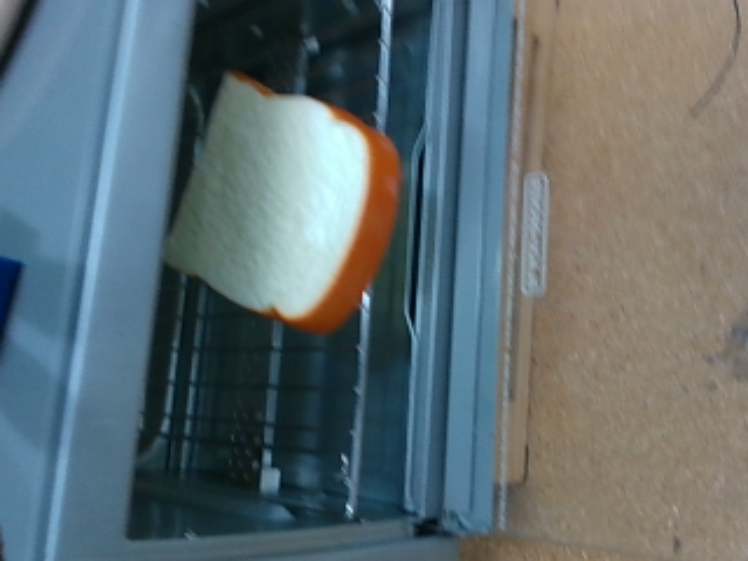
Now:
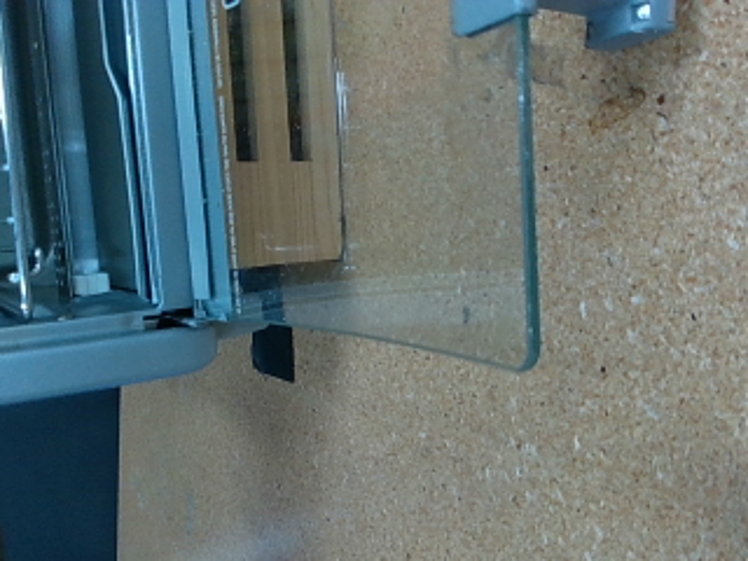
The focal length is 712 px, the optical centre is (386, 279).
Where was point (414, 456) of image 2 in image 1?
out of view
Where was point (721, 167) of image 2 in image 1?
out of view
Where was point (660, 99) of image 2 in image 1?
out of view
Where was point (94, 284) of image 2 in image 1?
[270, 478]
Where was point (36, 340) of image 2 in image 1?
[353, 540]
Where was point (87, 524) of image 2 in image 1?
out of view
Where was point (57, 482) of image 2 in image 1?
out of view
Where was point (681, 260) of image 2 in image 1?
out of view
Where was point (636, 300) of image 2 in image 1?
out of view
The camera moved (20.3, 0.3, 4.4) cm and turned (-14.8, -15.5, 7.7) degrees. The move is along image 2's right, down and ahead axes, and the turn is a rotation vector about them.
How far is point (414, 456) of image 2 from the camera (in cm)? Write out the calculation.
Same point in image 1: out of view, so can't triangulate
Depth ≈ 29.9 cm
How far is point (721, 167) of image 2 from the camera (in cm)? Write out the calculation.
Same point in image 1: out of view, so can't triangulate
Depth ≈ 17.7 cm
